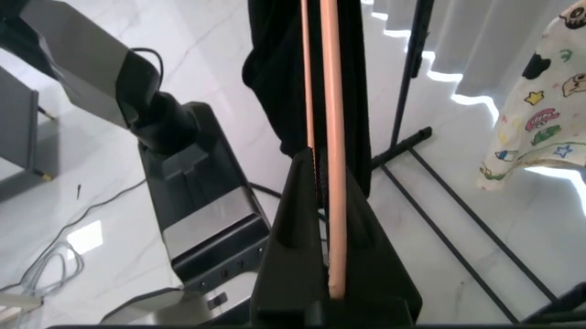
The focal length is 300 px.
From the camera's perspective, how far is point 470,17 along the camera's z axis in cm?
122.9

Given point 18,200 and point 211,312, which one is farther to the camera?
point 18,200

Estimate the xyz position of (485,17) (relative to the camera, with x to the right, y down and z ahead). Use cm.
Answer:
(77.9, -58.3, 115.6)

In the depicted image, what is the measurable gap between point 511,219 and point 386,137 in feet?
1.798

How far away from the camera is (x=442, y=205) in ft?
3.647

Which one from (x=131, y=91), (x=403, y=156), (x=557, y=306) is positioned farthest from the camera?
(x=403, y=156)

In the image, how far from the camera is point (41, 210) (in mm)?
1440

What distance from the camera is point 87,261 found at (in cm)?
123.9

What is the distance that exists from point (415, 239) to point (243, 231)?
0.851 meters

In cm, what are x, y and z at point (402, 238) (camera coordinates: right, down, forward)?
(41.5, 27.5, 108.4)

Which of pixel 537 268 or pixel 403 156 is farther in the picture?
pixel 403 156

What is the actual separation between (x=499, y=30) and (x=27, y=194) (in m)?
2.277

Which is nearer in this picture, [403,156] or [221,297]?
[221,297]

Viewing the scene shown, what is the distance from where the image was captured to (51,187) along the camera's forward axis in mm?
1496

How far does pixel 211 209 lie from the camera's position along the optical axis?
0.445m

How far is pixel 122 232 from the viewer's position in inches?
49.80

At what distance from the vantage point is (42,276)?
1.259 meters

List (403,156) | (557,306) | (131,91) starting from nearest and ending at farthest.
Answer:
(131,91) < (557,306) < (403,156)

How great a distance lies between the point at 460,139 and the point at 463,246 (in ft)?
1.478

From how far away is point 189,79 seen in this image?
1685mm

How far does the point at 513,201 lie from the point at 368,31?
43.77 inches

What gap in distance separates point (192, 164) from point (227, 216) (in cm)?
11.6

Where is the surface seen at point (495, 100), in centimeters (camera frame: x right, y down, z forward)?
(90.1, -27.8, 127.4)
